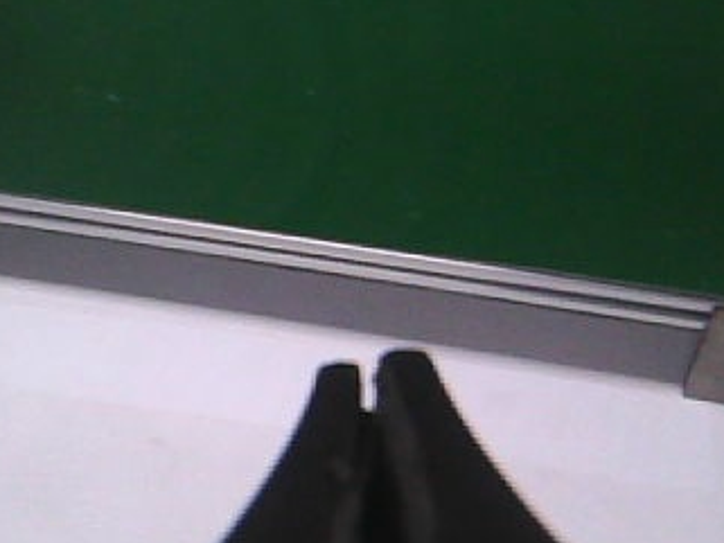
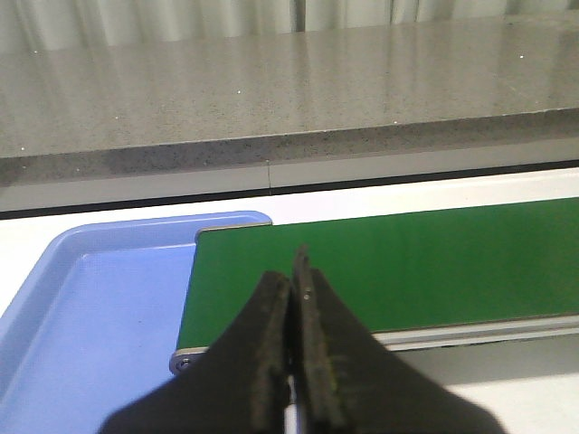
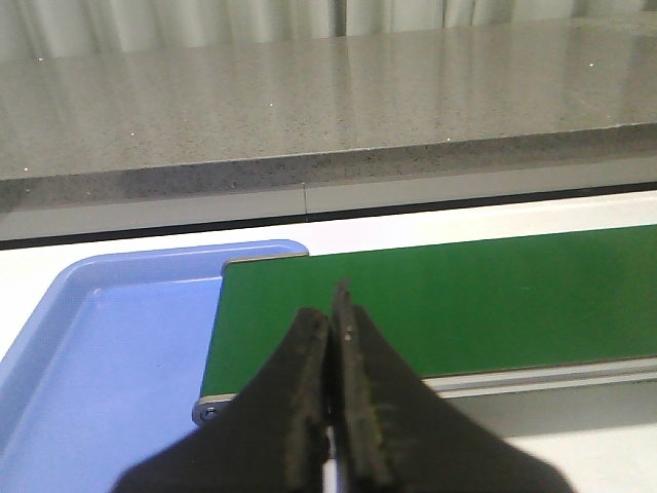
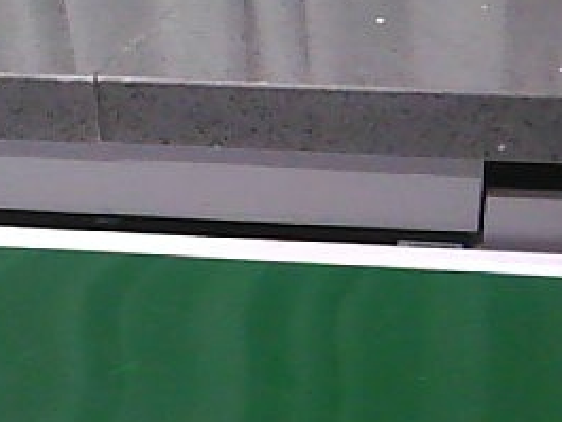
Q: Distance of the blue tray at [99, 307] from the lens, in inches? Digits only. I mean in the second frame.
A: 18.1
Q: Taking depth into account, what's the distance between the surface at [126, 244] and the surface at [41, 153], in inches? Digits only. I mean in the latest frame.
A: 3.1
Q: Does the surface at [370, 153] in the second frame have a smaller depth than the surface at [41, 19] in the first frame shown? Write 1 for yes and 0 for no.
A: 0
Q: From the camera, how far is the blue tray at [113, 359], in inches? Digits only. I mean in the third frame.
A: 17.7
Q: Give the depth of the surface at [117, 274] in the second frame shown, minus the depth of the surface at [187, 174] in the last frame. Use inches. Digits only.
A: -4.8
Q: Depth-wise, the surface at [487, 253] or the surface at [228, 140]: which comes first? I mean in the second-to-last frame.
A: surface at [487, 253]
